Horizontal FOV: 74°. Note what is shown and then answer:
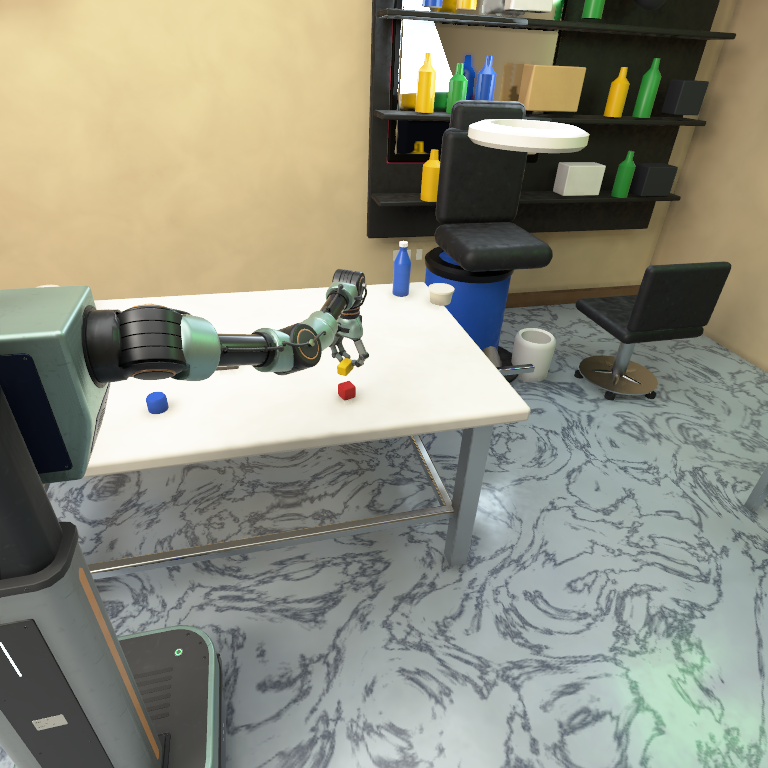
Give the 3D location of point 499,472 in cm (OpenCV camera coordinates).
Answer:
(53.0, 40.6, 235.3)

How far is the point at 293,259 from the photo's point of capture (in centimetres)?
335.9

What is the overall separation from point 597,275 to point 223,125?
288.9cm

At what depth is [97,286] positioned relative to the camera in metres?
3.144

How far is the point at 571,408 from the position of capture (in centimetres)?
281.5

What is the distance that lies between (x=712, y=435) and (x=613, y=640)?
1.478 meters

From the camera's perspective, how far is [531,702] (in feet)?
4.962

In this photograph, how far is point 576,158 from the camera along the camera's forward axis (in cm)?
332.7

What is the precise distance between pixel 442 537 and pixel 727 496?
1329 millimetres

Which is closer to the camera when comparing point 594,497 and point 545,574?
point 545,574

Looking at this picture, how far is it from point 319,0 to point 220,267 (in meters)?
1.559

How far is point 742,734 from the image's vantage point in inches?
57.61

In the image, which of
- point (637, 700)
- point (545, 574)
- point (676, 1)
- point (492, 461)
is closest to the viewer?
point (637, 700)

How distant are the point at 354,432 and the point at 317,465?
103.5 cm

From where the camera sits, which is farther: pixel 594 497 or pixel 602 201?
pixel 602 201

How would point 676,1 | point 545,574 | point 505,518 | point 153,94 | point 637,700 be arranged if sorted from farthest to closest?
point 676,1 > point 153,94 > point 505,518 > point 545,574 > point 637,700

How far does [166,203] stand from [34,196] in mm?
673

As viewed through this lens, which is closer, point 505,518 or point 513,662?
point 513,662

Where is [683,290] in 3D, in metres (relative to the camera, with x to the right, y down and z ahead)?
(1.459, -0.455, 2.497)

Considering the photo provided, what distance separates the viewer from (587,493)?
2261mm

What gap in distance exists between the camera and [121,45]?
8.409ft

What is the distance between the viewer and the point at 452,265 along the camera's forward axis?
8.979ft

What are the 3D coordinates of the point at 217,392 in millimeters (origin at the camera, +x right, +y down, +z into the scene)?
(-480, 25, 1478)
